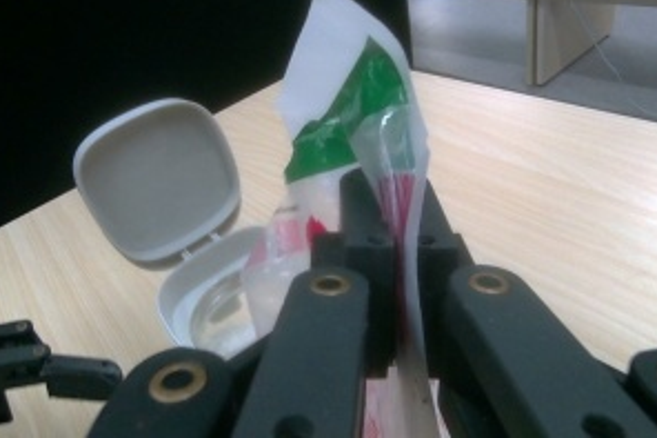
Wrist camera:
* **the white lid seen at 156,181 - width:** 7cm
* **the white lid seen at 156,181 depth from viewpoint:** 24cm
